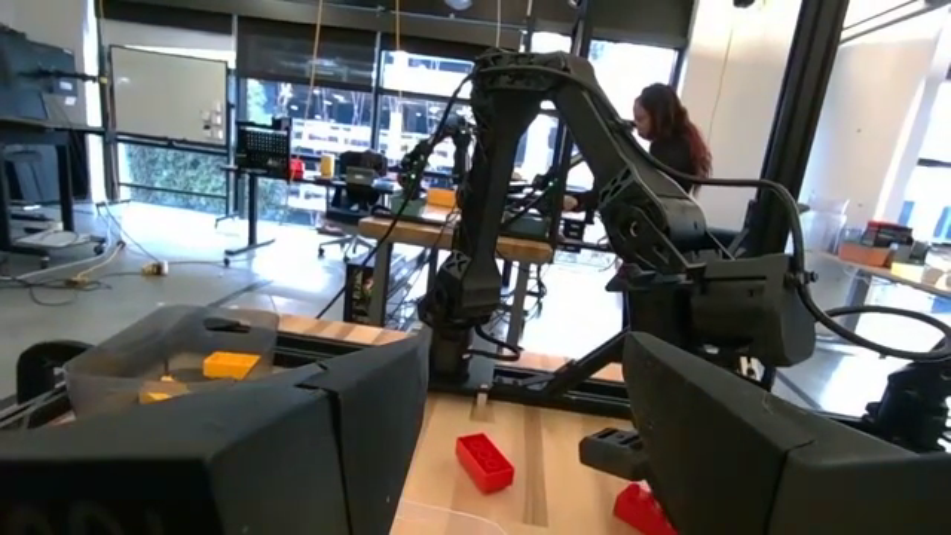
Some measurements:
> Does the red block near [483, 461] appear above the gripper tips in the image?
No
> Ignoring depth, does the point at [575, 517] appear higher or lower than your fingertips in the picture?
Lower
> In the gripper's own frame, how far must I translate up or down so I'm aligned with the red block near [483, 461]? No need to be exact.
Down: 11 inches
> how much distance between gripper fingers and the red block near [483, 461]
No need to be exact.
Approx. 16 inches
